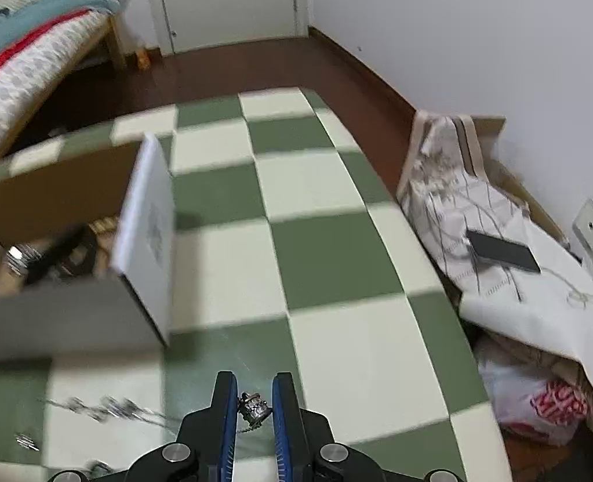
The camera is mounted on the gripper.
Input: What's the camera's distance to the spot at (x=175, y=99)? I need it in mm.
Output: 1416 millimetres.
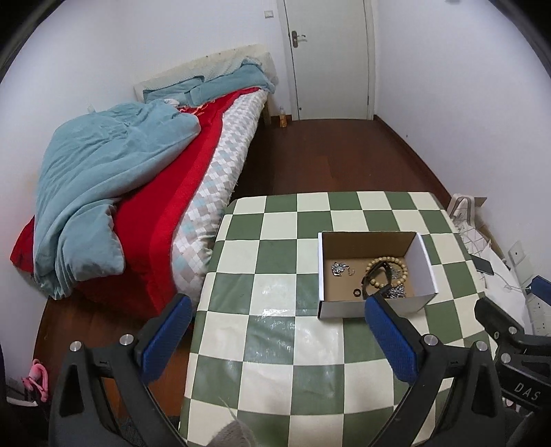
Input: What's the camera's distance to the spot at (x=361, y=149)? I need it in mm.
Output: 1507 millimetres.
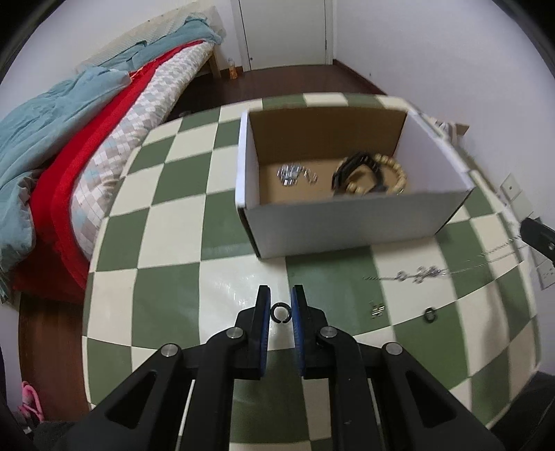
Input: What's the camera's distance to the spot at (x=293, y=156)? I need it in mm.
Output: 223 millimetres.
